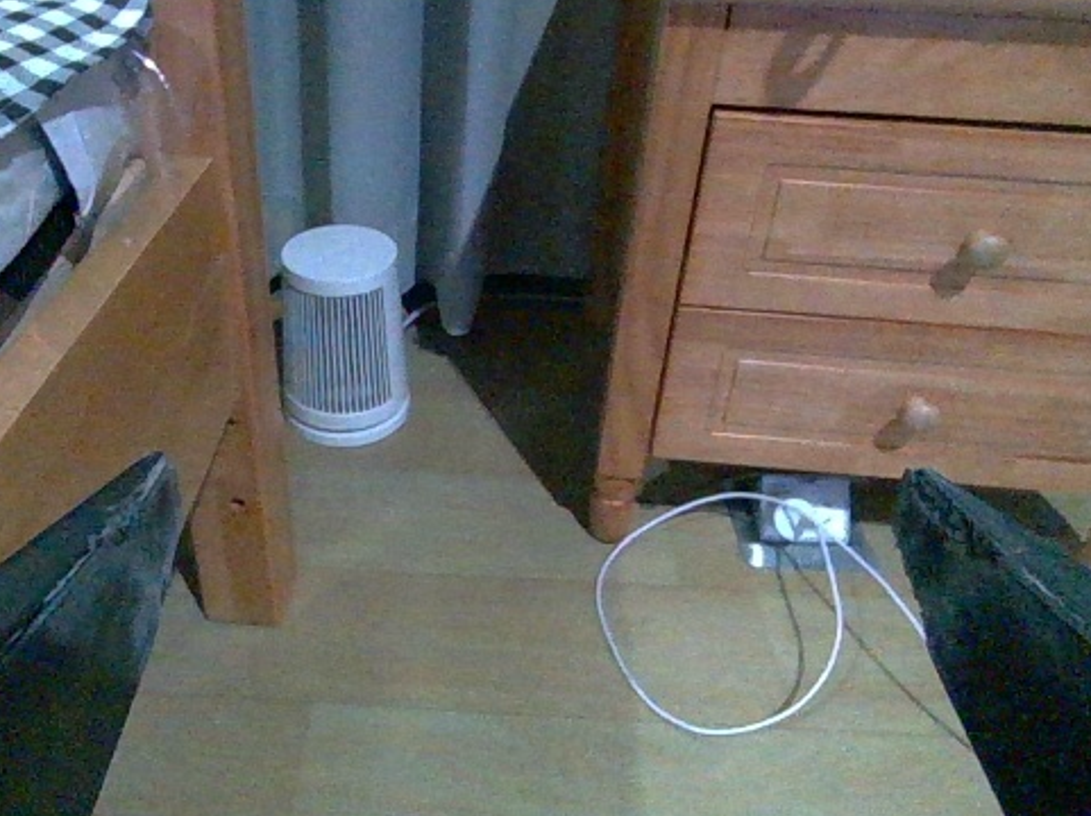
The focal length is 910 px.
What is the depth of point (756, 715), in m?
0.674
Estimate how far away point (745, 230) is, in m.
0.608
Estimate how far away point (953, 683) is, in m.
0.090
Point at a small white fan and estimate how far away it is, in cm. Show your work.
Position in the image: (343, 336)
Endpoints: (342, 225), (347, 444)
Span in pixels = √((347 - 342)² + (444 - 225)²) = 219 px
Real span ≈ 22.0 cm
Depth = focal length · real span / span in pixels = 910 · 22.0 / 219 = 91.4 cm
